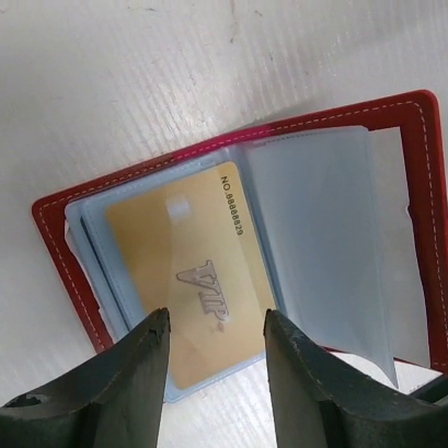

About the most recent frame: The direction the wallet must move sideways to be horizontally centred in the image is left.
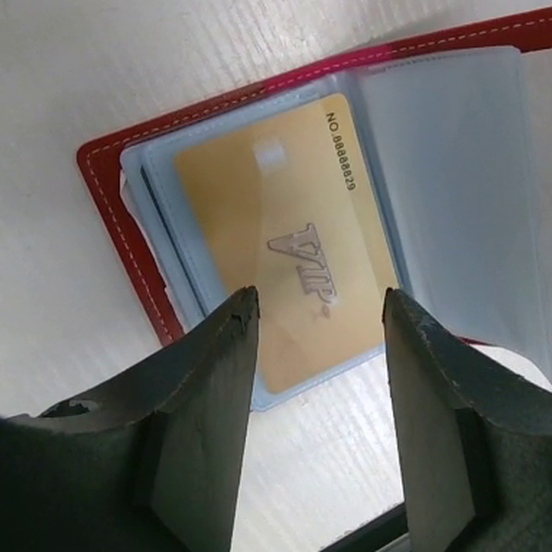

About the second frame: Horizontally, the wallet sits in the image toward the right.
